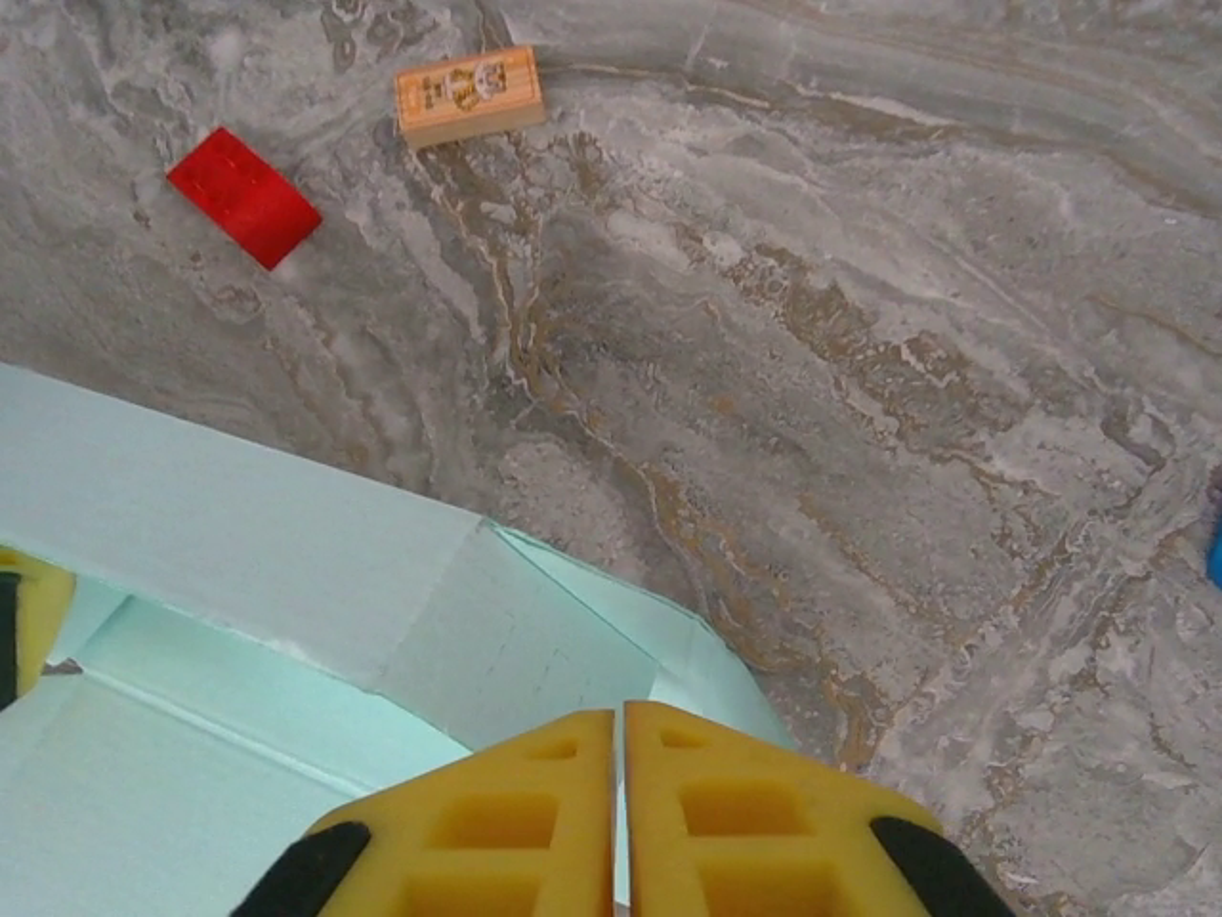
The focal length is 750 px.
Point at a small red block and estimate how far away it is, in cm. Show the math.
Location: (249, 199)
Opposite edges: (195, 152), (297, 243)
Size in the image = √((297 − 195)² + (243 − 152)²) = 137 px
Actual size ≈ 5.4 cm
Depth = focal length × actual size ÷ size in the image = 750 × 5.4 ÷ 137 = 29.6 cm
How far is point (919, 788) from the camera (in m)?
0.247
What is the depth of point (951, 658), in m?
0.256
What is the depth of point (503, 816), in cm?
7.3
